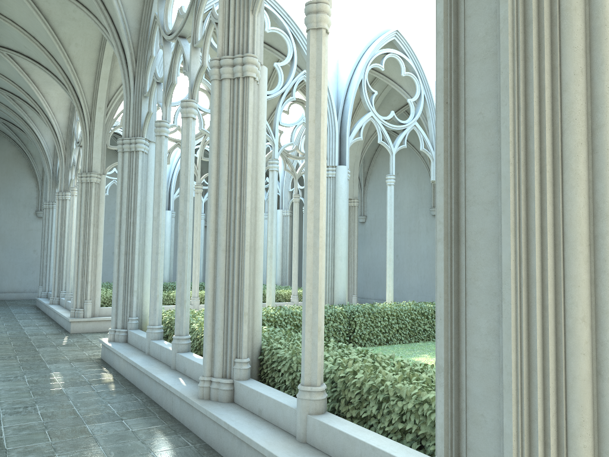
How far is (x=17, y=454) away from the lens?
16.0ft

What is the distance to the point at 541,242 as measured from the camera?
7.93 feet

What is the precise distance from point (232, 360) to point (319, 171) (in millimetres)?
2348

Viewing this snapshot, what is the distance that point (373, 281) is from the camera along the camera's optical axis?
2348 centimetres

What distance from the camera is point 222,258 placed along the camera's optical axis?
5.66 meters

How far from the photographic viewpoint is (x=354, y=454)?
3734mm

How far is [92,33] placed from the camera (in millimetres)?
12741

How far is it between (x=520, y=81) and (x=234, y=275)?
3805 millimetres

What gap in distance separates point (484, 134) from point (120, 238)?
8222mm

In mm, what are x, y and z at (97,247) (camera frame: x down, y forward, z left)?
(488, 13728, 5395)

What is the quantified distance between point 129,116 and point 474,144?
8.40m

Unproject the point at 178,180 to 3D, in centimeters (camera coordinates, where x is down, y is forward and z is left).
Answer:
(-258, 2809, 673)

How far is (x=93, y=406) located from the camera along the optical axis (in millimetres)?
6525

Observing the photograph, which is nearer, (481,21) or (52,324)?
(481,21)

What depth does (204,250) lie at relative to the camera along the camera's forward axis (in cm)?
2869

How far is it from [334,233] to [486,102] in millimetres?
9395

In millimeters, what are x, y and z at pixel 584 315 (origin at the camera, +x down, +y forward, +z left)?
(388, 2349, -1249)

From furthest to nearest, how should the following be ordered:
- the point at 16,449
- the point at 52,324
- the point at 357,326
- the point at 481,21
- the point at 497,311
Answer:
the point at 52,324 > the point at 357,326 > the point at 16,449 > the point at 481,21 > the point at 497,311

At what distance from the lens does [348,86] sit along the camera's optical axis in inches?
501

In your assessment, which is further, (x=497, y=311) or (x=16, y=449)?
(x=16, y=449)

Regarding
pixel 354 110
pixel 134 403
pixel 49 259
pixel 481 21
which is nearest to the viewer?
pixel 481 21

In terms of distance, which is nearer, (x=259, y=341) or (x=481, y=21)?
(x=481, y=21)

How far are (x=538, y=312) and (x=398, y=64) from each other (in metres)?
12.9
